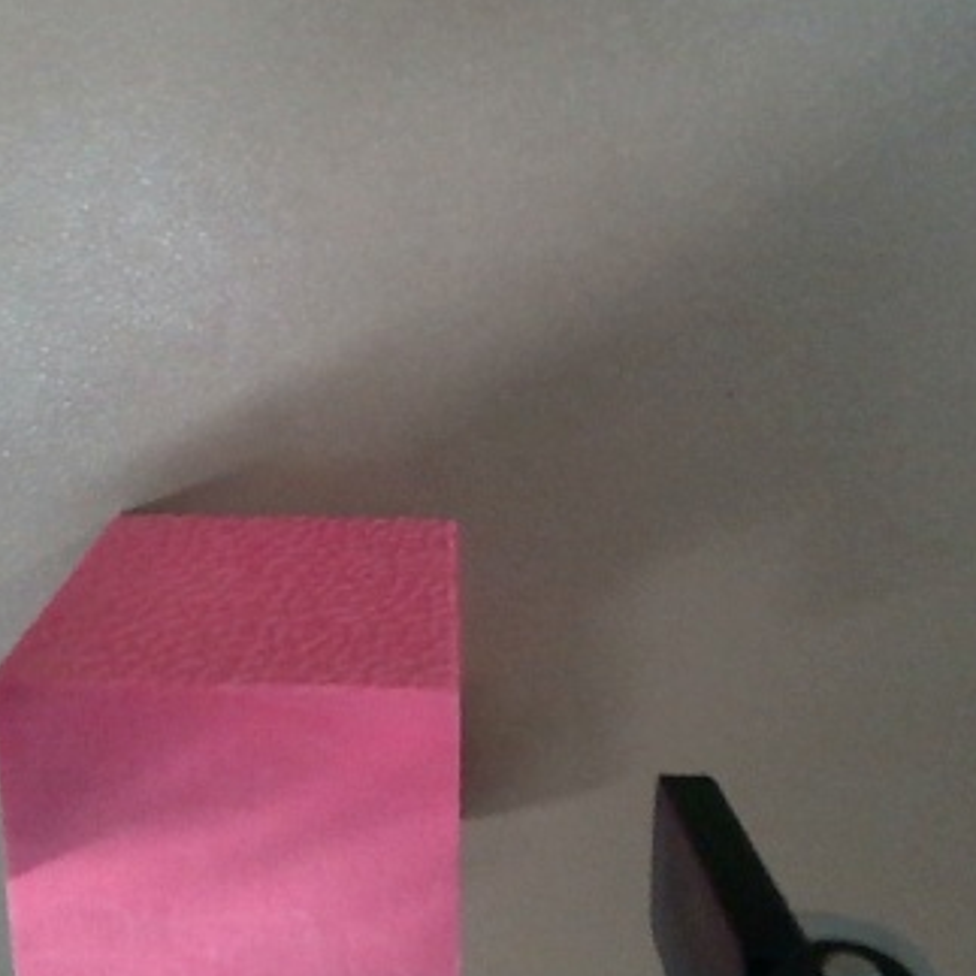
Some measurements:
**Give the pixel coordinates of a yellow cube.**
No yellow cube in view

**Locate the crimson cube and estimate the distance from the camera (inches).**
<240, 832>, 6 inches

